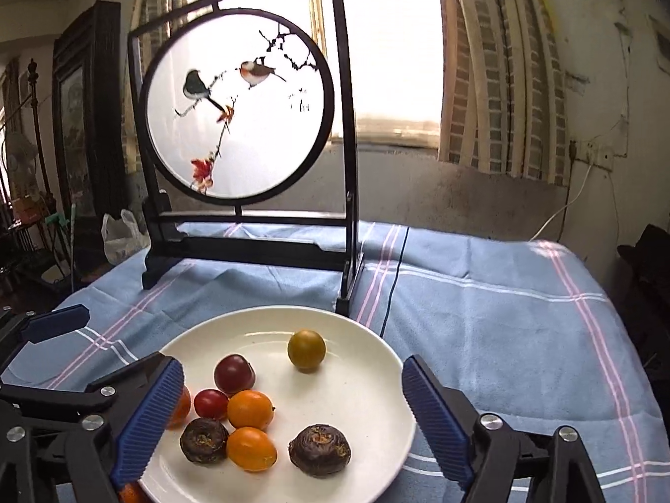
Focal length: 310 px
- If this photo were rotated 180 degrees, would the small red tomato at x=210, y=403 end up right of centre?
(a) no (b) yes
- b
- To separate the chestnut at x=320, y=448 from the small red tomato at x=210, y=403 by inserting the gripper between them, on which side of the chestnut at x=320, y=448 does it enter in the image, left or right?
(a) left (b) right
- a
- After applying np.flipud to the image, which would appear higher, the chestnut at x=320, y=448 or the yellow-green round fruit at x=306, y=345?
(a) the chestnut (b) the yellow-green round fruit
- a
